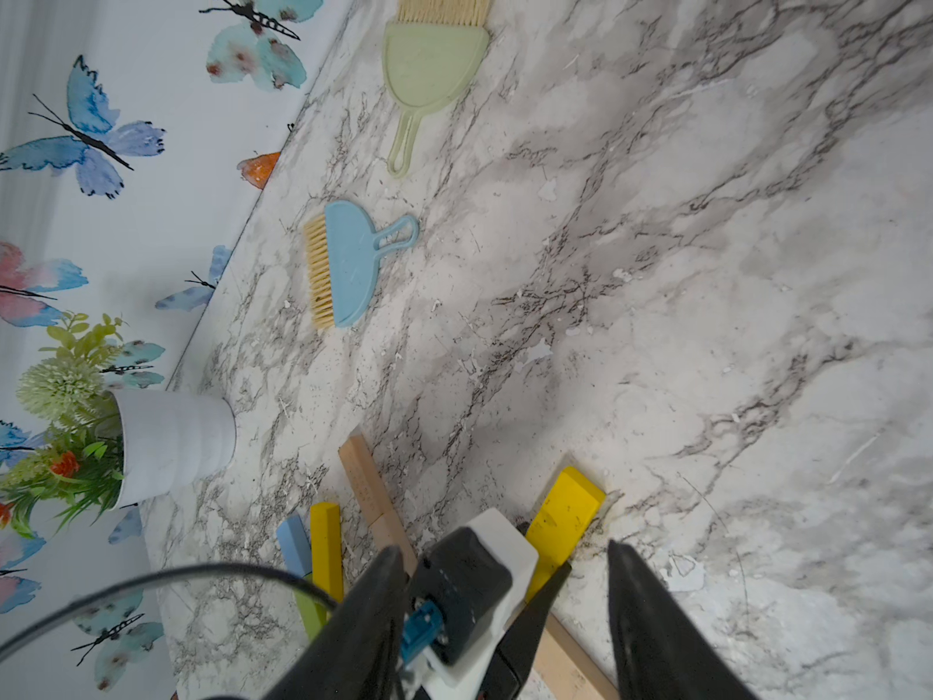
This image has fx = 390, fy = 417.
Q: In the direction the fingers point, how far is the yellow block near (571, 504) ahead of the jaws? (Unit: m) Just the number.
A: 0.120
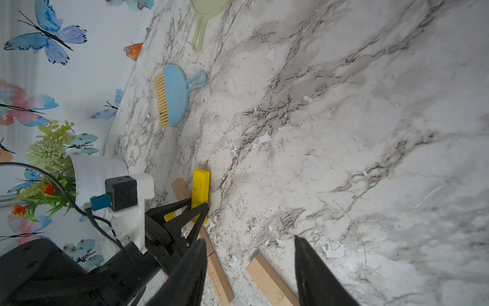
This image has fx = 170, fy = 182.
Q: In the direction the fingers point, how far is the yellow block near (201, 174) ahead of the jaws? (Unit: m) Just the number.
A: 0.179
